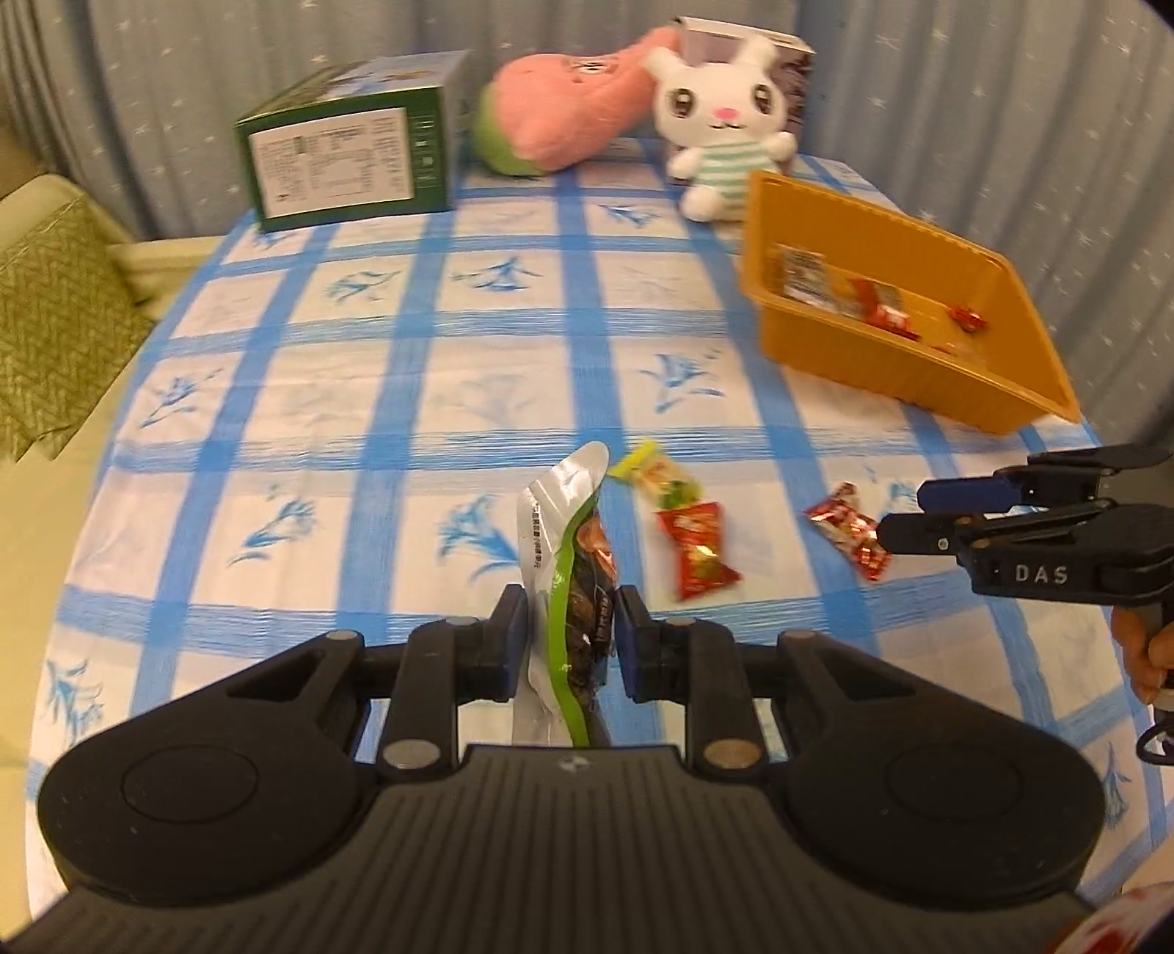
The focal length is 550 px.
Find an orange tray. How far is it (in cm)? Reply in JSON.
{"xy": [845, 346], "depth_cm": 30.9}
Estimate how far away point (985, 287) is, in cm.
38.5
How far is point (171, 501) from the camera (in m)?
0.267
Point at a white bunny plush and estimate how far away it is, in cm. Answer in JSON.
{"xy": [723, 111], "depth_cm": 39.7}
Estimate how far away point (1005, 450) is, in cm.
31.9
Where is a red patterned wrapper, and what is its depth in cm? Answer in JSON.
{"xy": [837, 514], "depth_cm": 27.2}
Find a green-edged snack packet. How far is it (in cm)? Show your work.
Location: (564, 551)
Opposite edges: (527, 592), (613, 594)
Size in pixels = sqrt((613 - 527)^2 + (594 - 592)^2) = 86 px
Physical size ≈ 2.2 cm
Depth = focal length * physical size / size in pixels = 550 * 2.2 / 86 = 14.1 cm
